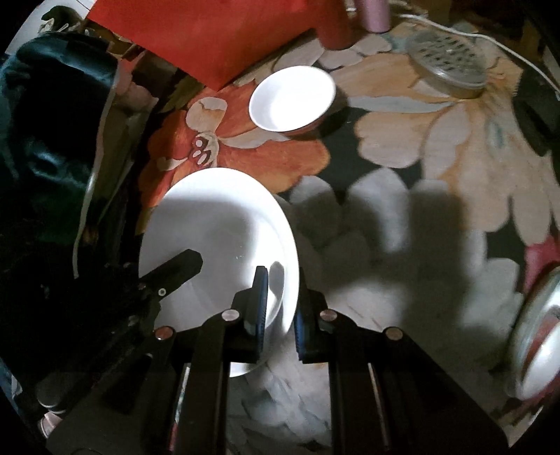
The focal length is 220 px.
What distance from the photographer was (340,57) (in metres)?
0.261

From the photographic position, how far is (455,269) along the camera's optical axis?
17.5cm

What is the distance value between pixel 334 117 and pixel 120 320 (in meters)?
0.301

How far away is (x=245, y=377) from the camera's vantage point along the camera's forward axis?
0.252 metres

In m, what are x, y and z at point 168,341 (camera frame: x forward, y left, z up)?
(0.061, 0.038, -0.042)

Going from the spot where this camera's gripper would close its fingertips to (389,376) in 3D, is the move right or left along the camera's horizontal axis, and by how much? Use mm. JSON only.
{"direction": "right", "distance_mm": 35}

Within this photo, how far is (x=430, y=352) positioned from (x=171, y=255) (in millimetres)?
290

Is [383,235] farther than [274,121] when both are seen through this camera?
No

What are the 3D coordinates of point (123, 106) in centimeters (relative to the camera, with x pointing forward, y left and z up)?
(36.7, 37.4, 28.2)

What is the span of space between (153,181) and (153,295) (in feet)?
1.160

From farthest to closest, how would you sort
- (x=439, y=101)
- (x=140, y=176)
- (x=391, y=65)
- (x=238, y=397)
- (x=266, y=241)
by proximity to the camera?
(x=140, y=176) → (x=238, y=397) → (x=391, y=65) → (x=439, y=101) → (x=266, y=241)

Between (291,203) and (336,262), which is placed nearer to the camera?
(336,262)

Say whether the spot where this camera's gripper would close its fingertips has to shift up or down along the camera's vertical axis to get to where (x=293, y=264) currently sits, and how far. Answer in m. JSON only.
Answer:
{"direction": "up", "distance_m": 0.020}

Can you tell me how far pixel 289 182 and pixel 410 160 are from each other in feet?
0.506

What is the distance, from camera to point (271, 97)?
26.1 centimetres

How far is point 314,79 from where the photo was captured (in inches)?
9.04

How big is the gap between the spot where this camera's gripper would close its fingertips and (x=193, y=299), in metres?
0.067

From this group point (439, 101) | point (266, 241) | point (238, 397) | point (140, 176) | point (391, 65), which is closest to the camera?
point (266, 241)

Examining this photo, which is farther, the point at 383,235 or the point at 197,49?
the point at 197,49

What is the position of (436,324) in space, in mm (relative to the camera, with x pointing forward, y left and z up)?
(174, -183, -117)

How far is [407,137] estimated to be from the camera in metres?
0.214

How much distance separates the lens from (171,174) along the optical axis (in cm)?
36.0

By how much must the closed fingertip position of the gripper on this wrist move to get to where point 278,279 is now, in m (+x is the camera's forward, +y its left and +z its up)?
(0.004, 0.000, 0.000)

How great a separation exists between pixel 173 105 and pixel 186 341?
502mm

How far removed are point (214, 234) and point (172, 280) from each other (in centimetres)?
4.5

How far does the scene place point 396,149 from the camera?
21.9 centimetres

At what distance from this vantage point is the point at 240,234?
14.3cm
